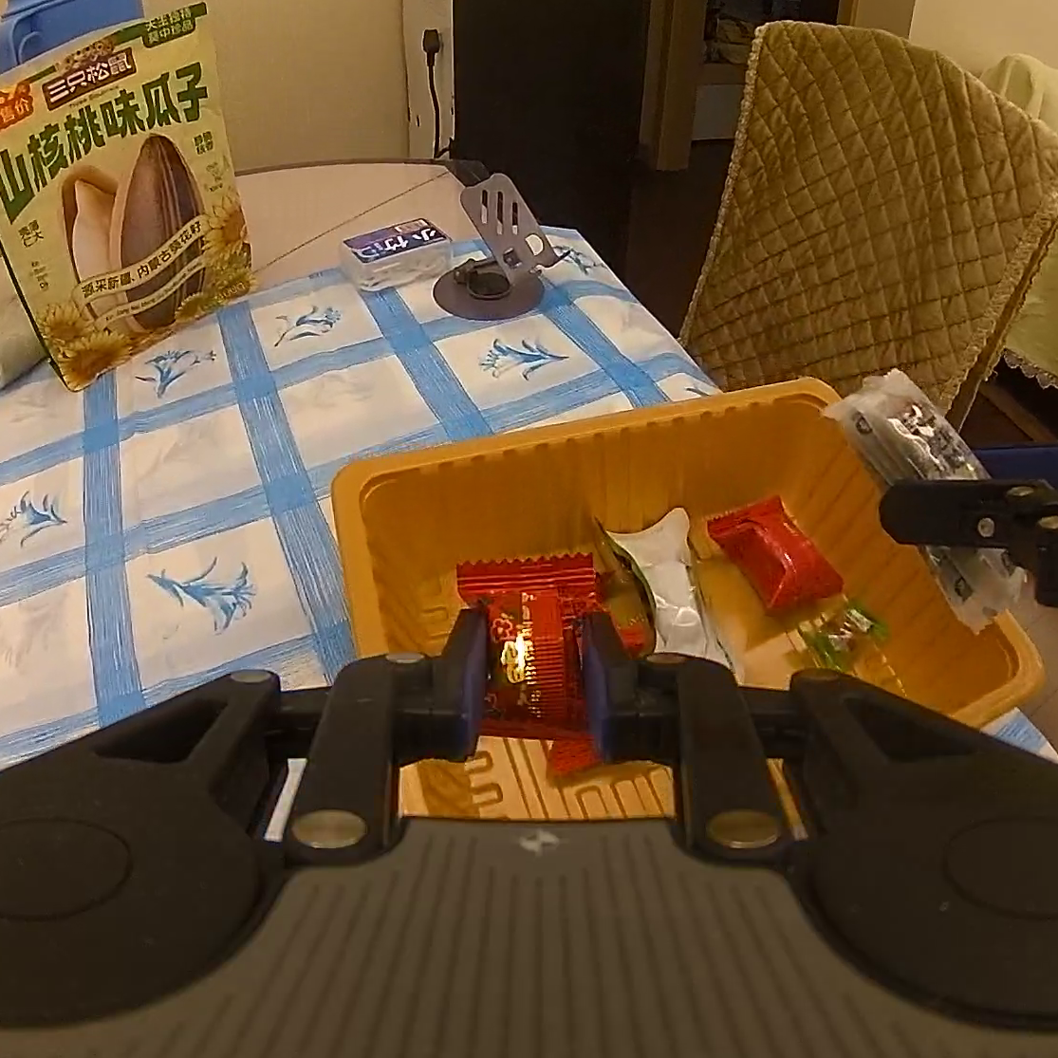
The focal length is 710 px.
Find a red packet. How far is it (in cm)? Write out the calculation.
Position in the image: (758, 536)
Opposite edges: (747, 577), (803, 534)
Apparent size = √((803 − 747)² + (577 − 534)²) = 71 px
True size ≈ 3.6 cm
Distance = focal length × true size ÷ apparent size = 710 × 3.6 ÷ 71 = 36.0 cm
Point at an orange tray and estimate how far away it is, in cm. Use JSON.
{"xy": [521, 493], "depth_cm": 35.0}
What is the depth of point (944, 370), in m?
0.68
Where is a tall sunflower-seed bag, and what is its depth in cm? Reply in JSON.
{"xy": [100, 147], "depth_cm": 38.6}
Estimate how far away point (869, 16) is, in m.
1.49
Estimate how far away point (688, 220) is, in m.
2.40
